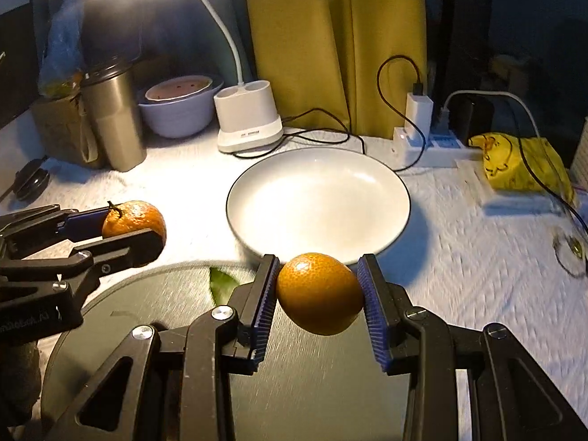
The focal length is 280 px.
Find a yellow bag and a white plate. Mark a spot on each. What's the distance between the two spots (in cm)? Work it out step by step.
Yellow bag: pixel (506, 172), depth: about 25.8 cm
White plate: pixel (340, 204), depth: about 28.5 cm
Offset in the image plane: about 19.3 cm
Depth offset = 28.5 - 25.8 = 2.7 cm
Straight-line distance = sqrt(offset in the image plane^2 + depth offset^2) = sqrt(19.3^2 + 2.7^2) = 19.5 cm
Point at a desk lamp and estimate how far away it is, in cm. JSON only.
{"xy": [241, 102], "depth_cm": 38.6}
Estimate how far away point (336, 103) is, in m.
0.415
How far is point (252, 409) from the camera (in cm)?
13.0
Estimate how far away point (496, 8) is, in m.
0.289
